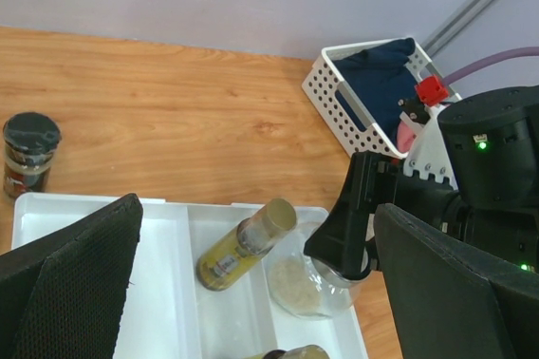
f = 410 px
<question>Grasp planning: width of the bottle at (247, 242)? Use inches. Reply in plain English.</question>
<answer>The span of the bottle at (247, 242) from edge to edge is 1.4 inches.</answer>
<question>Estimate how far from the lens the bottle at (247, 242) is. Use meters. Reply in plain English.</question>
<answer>Looking through the camera, the bottle at (247, 242) is about 0.353 meters away.</answer>
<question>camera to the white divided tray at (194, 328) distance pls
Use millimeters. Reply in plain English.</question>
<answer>In this image, the depth of the white divided tray at (194, 328) is roughly 393 millimeters.</answer>
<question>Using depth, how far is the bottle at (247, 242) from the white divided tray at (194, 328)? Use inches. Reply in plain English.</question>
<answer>The distance of the bottle at (247, 242) from the white divided tray at (194, 328) is about 4.4 inches.</answer>
